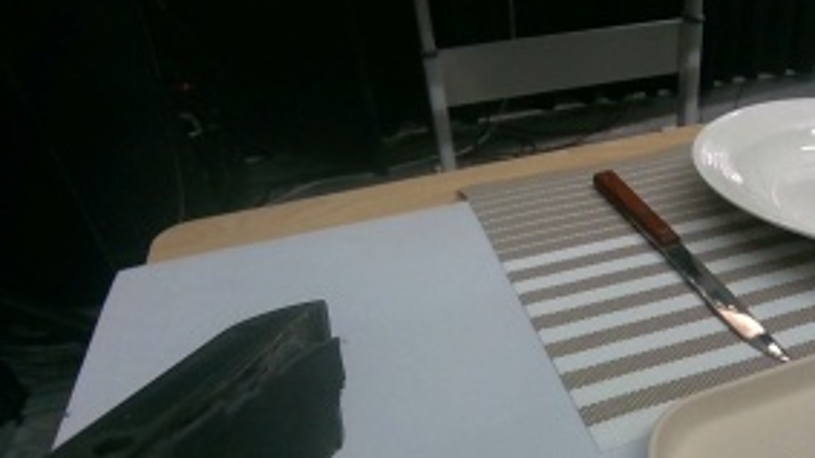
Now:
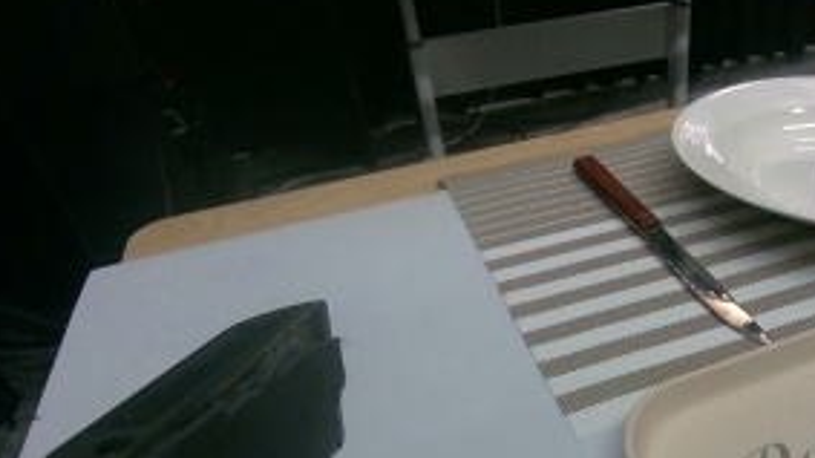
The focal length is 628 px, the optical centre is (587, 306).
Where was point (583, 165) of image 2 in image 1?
[603, 180]
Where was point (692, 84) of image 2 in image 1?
[702, 100]
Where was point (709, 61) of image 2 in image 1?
[720, 78]
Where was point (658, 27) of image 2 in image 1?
[670, 43]
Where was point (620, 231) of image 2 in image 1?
[640, 246]
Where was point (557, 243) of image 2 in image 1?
[577, 256]
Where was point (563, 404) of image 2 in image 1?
[586, 416]
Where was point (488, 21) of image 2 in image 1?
[502, 33]
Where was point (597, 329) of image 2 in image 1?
[618, 342]
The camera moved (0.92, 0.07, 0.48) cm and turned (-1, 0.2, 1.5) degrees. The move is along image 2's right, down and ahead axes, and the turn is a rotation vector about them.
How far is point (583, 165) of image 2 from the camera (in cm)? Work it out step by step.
Same point in image 1: (603, 180)
Lens distortion: small
Without the rotation = (603, 180) rotated by (1, -0.2, -1.5) degrees = (597, 168)
Disparity in x = 597 − 583 = 14 px
Pixels from centre = 597 − 587 = 10 px
Depth = (focal length × move right − pixels from centre × move ahead) / disparity = (628 × 0.92 − 10 × 0.48) / 14 = (577.76 − 4.8) / 14 = 572.96 / 14 = 40.9 cm
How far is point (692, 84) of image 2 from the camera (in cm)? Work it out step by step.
Same point in image 1: (702, 100)
Lens distortion: small
Without the rotation = (702, 100) rotated by (1, -0.2, -1.5) degrees = (695, 85)
Disparity in x = 695 − 692 = 3 px, too small to triangulate
Depth ≈ 233.3 cm
